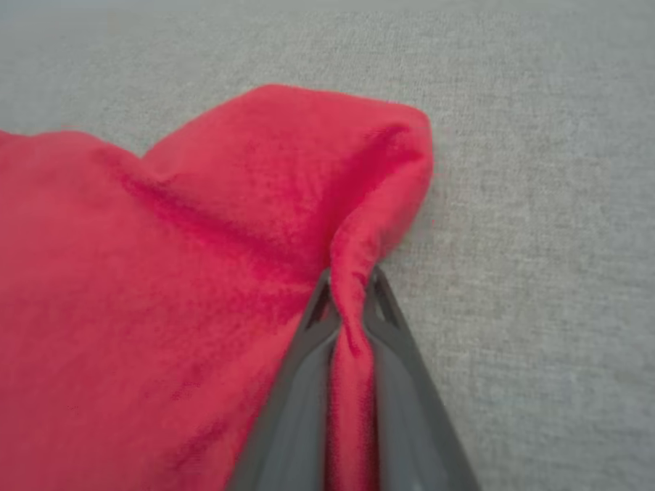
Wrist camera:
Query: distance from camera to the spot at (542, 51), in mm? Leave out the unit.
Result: 153
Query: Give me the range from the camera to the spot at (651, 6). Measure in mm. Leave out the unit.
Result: 167
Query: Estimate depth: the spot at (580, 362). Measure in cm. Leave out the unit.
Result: 8.2
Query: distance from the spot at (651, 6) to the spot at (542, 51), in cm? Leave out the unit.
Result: 7.8
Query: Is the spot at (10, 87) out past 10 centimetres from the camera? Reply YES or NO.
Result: YES.
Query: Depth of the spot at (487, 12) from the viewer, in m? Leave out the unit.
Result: 0.182
